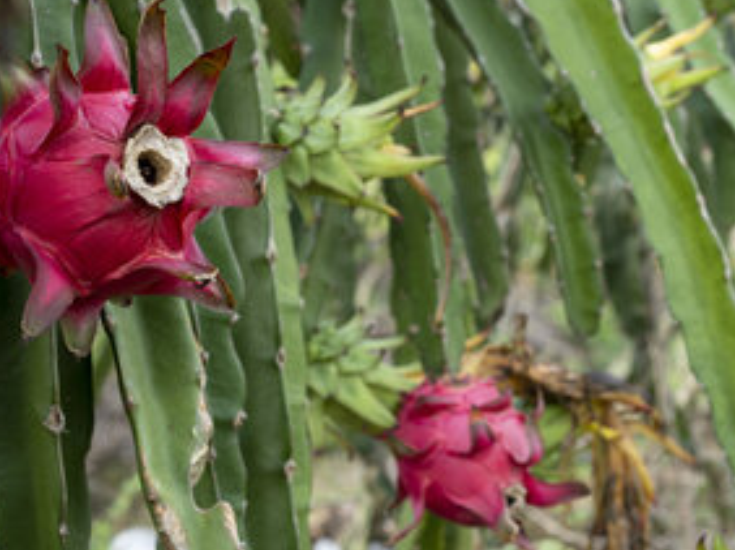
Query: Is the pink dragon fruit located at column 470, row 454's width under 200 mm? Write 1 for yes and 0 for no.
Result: 1
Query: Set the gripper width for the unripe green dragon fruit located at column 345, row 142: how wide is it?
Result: 67 mm
